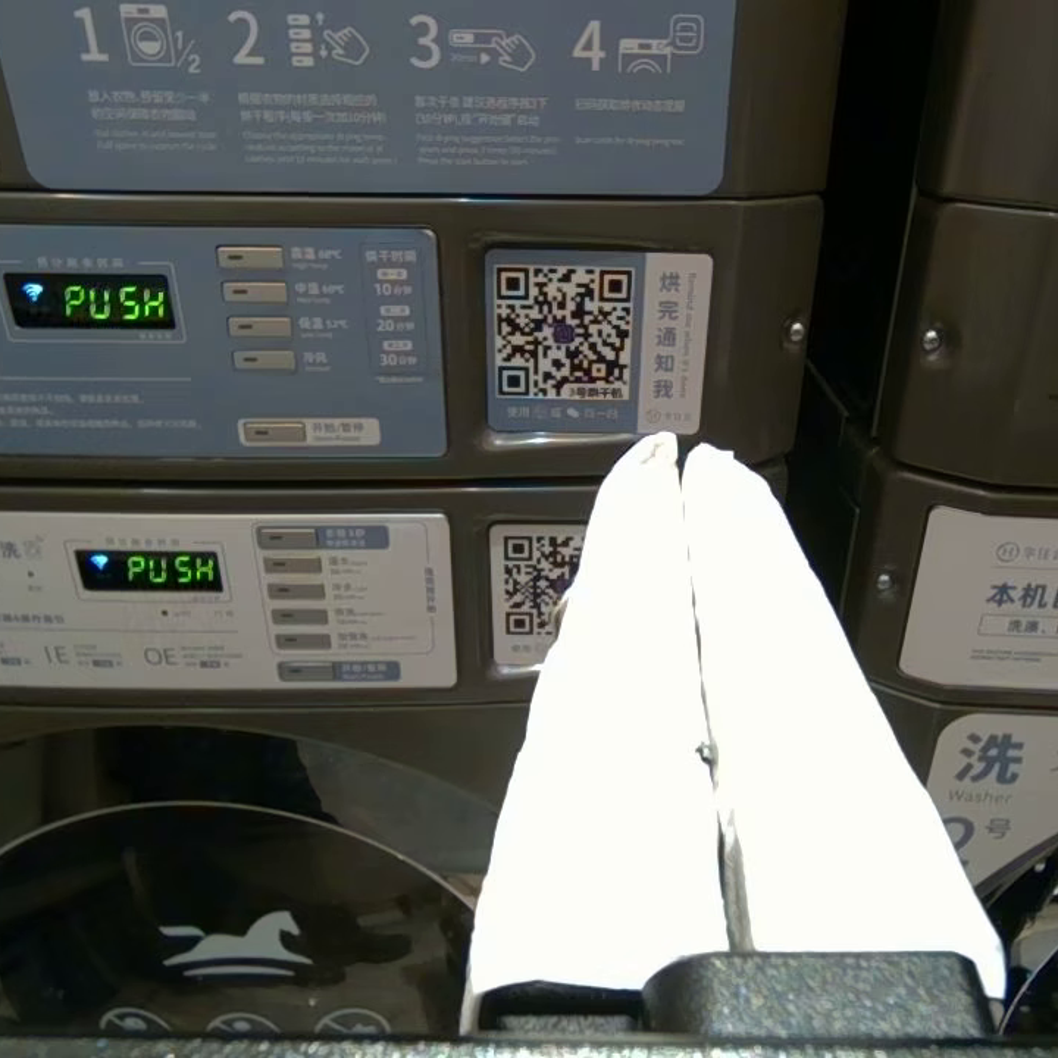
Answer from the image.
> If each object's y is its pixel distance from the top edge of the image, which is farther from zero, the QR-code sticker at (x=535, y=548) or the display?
the QR-code sticker
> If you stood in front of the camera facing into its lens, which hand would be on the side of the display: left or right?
right
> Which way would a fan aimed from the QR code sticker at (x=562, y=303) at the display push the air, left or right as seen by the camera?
left
